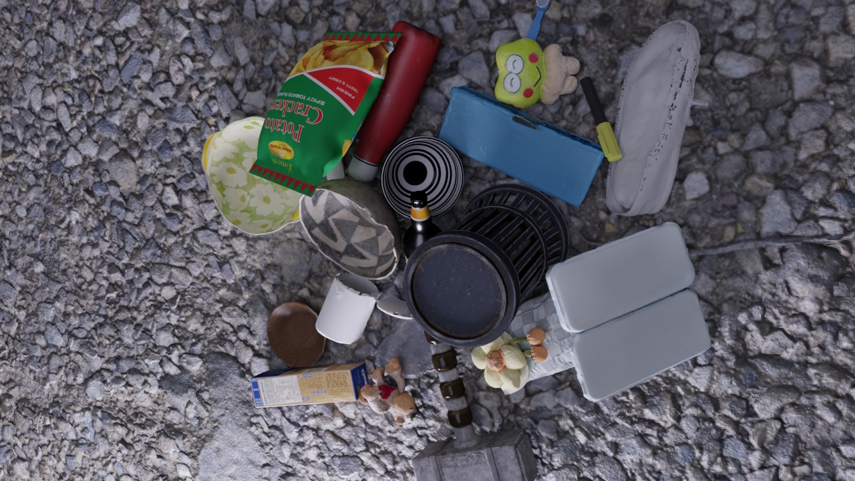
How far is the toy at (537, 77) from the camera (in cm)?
83.0
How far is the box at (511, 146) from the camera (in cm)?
86.5
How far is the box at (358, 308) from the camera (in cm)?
97.3
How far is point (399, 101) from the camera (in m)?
0.869
